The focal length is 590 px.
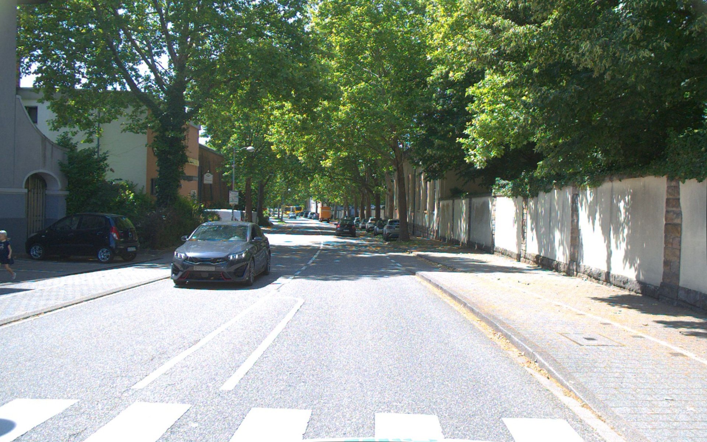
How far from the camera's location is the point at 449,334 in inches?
320

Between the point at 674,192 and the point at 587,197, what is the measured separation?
4108 mm

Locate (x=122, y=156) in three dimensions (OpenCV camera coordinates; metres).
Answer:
(-12.68, -3.11, 31.80)

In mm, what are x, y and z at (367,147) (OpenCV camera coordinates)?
(487, -4131, 36695)

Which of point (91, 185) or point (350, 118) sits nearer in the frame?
point (91, 185)

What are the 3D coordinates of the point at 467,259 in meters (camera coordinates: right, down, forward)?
(4.16, 1.55, 22.97)

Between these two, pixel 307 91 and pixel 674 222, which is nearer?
pixel 674 222

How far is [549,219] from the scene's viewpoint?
18.5 meters

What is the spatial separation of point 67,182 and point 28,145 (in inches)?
88.6

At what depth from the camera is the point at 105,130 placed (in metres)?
31.7

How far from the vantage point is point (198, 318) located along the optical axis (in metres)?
9.10

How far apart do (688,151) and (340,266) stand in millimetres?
11976

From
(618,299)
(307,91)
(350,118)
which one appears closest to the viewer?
(618,299)

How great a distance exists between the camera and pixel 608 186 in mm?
13942

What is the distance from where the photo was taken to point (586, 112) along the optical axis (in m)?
12.6

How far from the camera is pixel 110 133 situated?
3178 centimetres

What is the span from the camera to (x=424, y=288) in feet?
45.7

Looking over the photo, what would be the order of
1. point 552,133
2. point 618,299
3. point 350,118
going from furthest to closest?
1. point 350,118
2. point 552,133
3. point 618,299

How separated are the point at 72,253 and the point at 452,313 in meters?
14.2

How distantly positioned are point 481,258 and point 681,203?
13798 mm

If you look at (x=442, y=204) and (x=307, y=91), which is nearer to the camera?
(x=307, y=91)

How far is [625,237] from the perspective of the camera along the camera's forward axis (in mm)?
12906

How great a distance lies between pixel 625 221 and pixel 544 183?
624 centimetres
